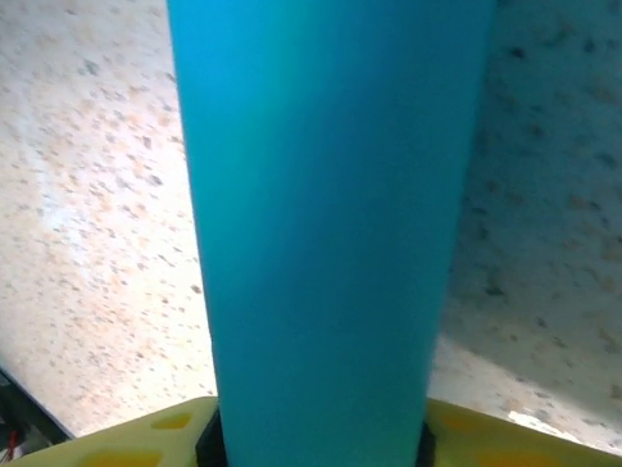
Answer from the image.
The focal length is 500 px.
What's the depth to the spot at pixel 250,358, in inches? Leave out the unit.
2.6
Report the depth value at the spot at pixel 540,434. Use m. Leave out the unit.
0.071
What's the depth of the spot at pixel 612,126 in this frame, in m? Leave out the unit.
0.071
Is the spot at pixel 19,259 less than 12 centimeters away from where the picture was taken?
No.
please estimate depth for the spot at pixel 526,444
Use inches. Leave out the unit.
2.7
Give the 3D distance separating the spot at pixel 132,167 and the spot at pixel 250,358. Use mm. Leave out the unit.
109
